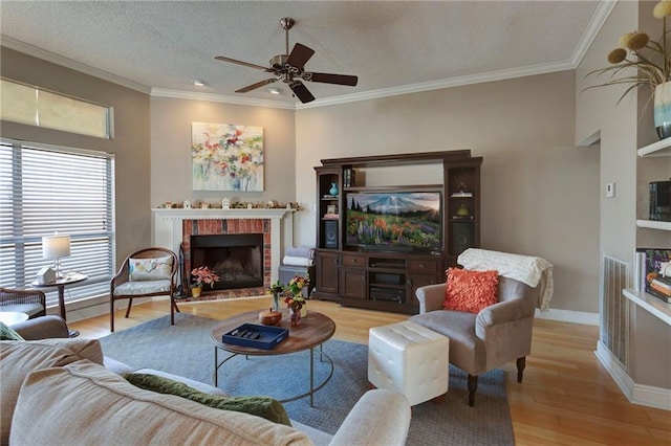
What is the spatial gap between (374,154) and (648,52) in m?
3.06

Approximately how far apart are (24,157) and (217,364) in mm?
3233

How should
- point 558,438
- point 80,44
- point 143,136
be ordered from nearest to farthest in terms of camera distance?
1. point 558,438
2. point 80,44
3. point 143,136

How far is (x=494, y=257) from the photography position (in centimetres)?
302

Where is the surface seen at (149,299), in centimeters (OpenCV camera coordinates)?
(-275, 114, 484)

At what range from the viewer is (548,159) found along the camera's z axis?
3.96 m

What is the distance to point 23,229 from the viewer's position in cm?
359

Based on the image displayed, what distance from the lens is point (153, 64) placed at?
3.98m

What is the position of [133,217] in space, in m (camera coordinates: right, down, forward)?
(-2.88, -0.08, 4.66)

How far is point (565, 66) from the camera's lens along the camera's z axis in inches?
150

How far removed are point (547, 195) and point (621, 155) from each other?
1448mm

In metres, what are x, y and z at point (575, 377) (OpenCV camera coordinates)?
(1.92, 1.24, 2.62)

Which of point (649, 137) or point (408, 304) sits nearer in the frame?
point (649, 137)

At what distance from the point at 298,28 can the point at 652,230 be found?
3342 millimetres

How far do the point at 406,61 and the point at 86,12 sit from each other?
3199mm

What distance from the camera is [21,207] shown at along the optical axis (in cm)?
357

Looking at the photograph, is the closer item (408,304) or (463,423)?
(463,423)

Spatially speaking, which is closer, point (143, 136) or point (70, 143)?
point (70, 143)

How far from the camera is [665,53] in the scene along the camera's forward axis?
83.3 inches

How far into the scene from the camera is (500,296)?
9.14 ft

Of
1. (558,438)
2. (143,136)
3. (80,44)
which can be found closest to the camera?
(558,438)

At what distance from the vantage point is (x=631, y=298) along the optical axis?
2141mm

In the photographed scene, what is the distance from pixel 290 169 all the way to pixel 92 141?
8.81 ft
